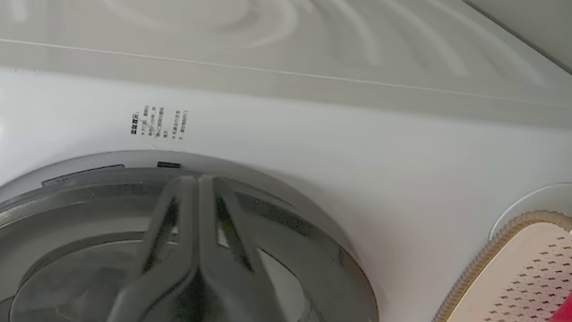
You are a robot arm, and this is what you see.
Using depth, how far is the door at (76,310) from the spot at pixel (154,138)? Answer in a sentence. -> The real-world distance between the door at (76,310) and the spot at pixel (154,138) is approximately 27.6 cm.
What is the distance between the camera and the door at (76,310)? Answer in a sentence. -> The door at (76,310) is at a depth of 59.1 cm.
I'm checking: the spot at pixel (208,124) further than 30 cm from the camera? -> Yes.
Tell me the distance from the viewpoint to the spot at pixel (6,207). Answer in a sentence. -> The picture puts the spot at pixel (6,207) at a depth of 42.2 cm.
